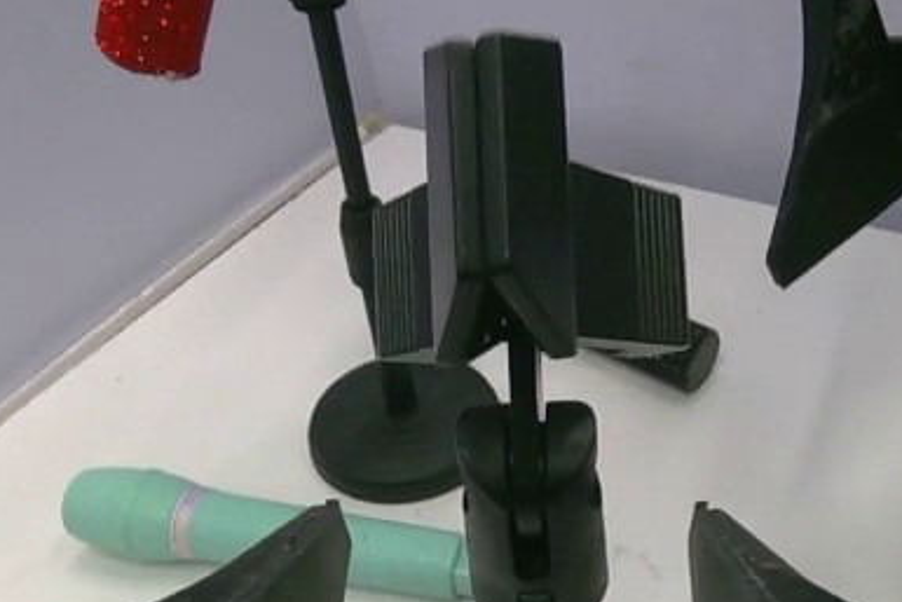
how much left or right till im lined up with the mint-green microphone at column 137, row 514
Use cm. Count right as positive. -19.7
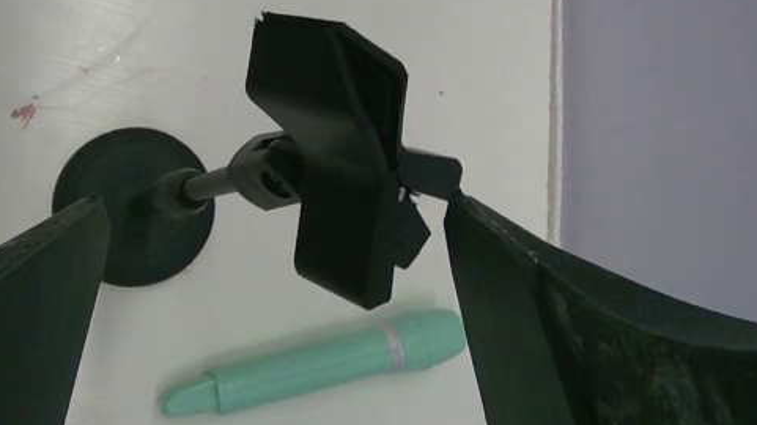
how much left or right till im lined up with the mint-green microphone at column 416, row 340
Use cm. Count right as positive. +9.4
